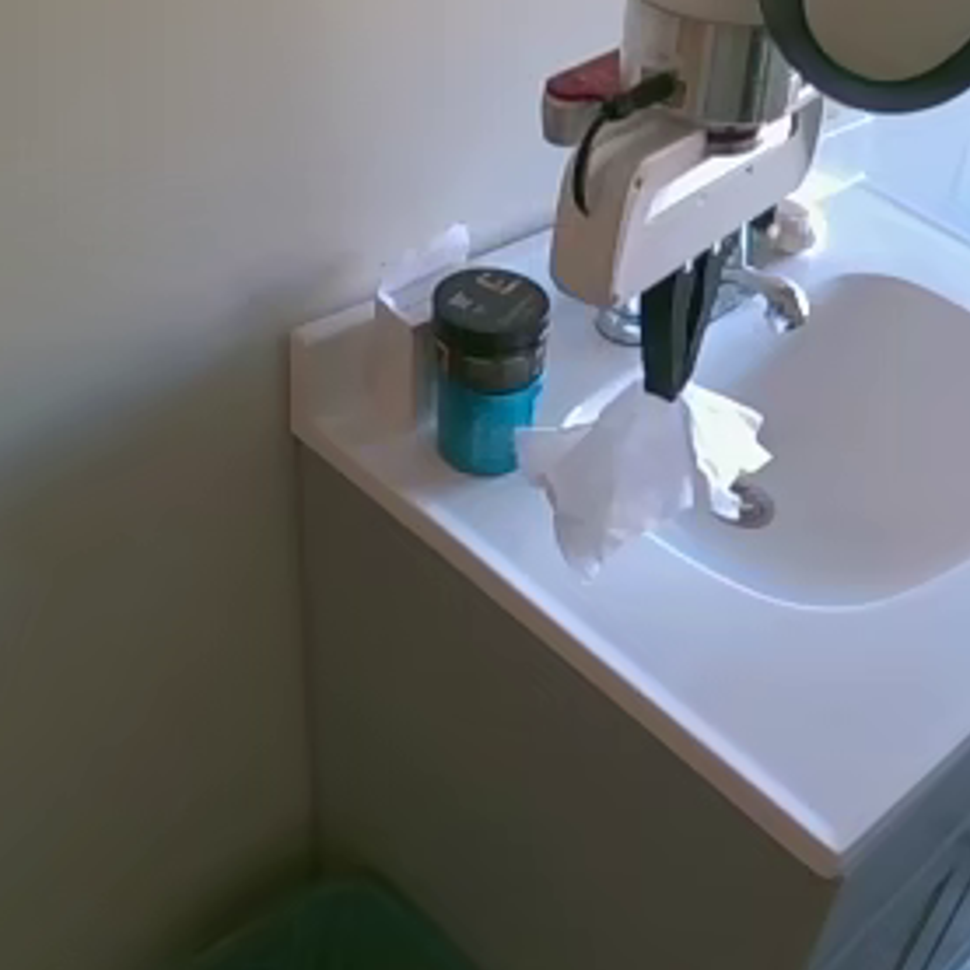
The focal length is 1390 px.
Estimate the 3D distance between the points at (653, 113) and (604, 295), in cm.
8.6
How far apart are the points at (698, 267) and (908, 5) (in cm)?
24.3
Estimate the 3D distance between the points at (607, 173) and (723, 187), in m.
0.096
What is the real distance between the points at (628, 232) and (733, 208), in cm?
10.1
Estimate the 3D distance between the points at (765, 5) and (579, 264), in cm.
15.1
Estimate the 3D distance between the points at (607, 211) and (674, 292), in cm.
10.6
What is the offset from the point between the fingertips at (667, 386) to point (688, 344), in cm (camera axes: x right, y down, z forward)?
1.1, -2.0, -2.6
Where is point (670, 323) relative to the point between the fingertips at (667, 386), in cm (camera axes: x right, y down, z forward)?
0.1, -2.9, -4.5
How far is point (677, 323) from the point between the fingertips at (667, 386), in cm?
5.6
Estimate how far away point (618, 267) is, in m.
0.643
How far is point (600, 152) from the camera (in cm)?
61.5
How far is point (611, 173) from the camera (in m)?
0.621
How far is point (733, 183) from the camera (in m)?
0.706
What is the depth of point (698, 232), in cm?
69.6
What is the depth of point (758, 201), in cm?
73.8
